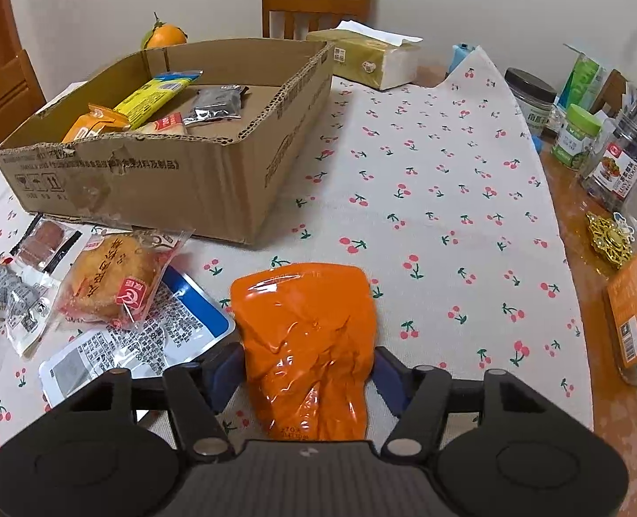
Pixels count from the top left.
Q: Tell me the distance from the viewpoint to the spot at x=192, y=260.
A: around 196 mm
Q: More than 2000 mm between the camera and the spot at x=521, y=64? (yes/no)
A: no
Q: Work out how far the spot at x=521, y=64 is from the spot at x=38, y=393.
A: around 1468 mm
Q: Work out how far the spot at x=516, y=286 is from the camera's viewpoint.
A: around 194 mm
Q: Let me know the depth of the spot at x=57, y=182.
A: around 179 mm
Q: The spot at x=141, y=341 and the spot at x=243, y=199: distance?
A: around 92 mm
